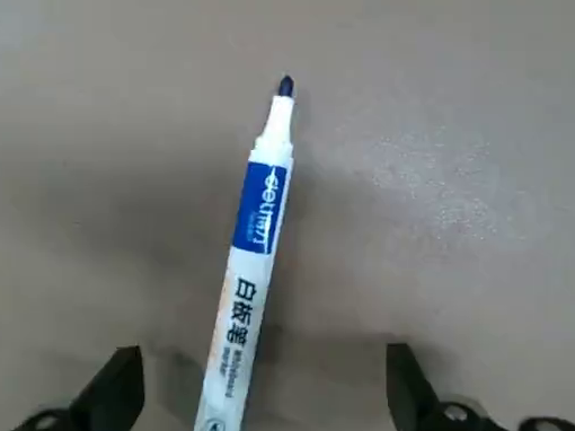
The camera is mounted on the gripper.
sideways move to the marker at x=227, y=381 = Left: 0.5 in
